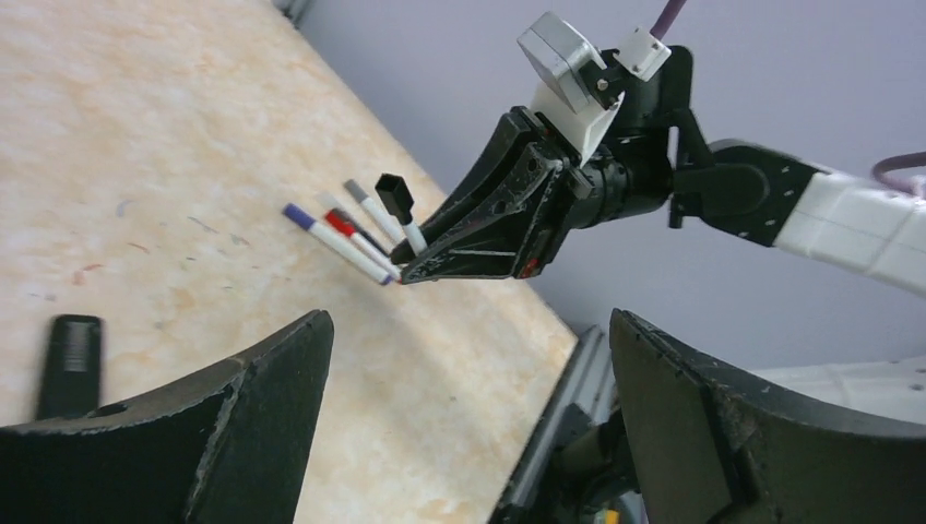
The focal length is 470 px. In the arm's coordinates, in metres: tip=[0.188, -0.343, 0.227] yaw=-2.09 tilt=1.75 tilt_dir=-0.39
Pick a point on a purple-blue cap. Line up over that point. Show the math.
Purple-blue cap: pixel (297, 215)
Where the gripper would land: below the picture
Offset right in the picture ≈ -0.055 m
Offset up in the picture ≈ 0.278 m
Picture right, in the arm's axes = (cos(yaw), sin(yaw)) = (cos(-2.09), sin(-2.09)) = (-0.496, -0.868)
Picture up, in the arm's axes = (-sin(yaw), cos(yaw)) = (0.868, -0.496)
Move = offset right × picture right + offset up × picture up = -0.055 × (-0.496, -0.868) + 0.278 × (0.868, -0.496) = (0.269, -0.090) m
Target = tip + move = (0.188, -0.343) + (0.269, -0.090) = (0.457, -0.433) m
Length of the move = √(0.269² + (-0.090)²) = 0.284 m
Lined up to begin with (within 0.02 m)? 0.284 ≥ 0.02, so no
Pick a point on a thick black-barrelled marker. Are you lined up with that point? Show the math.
Thick black-barrelled marker: pixel (393, 193)
Where the gripper would land: below the picture
Offset right in the picture ≈ -0.023 m
Offset up in the picture ≈ 0.118 m
Picture right, in the arm's axes = (cos(yaw), sin(yaw)) = (cos(-2.09), sin(-2.09)) = (-0.496, -0.868)
Picture up, in the arm's axes = (-sin(yaw), cos(yaw)) = (0.868, -0.496)
Move = offset right × picture right + offset up × picture up = -0.023 × (-0.496, -0.868) + 0.118 × (0.868, -0.496) = (0.114, -0.039) m
Target = tip + move = (0.188, -0.343) + (0.114, -0.039) = (0.302, -0.382) m
Length of the move = √(0.114² + (-0.039)²) = 0.120 m
Lined up (within 0.02 m)? 0.120 ≥ 0.02, so no
